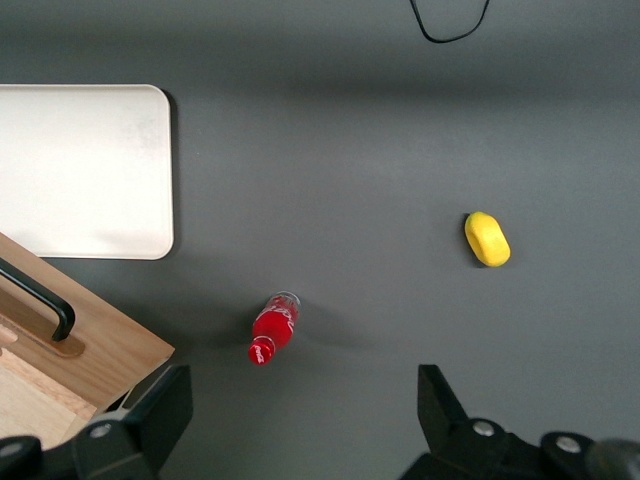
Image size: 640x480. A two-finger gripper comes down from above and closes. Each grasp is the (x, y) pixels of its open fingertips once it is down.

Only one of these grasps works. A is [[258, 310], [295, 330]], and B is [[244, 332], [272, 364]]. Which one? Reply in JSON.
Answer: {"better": "B", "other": "misses"}

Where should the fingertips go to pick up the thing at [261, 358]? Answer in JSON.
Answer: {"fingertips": [[246, 335], [284, 353]]}

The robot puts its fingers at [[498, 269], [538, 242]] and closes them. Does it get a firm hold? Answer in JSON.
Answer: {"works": false, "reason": "slips"}

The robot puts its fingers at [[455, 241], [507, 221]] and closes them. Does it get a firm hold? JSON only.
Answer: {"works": true}

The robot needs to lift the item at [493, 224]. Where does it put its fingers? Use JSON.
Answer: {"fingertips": [[462, 247], [505, 231]]}

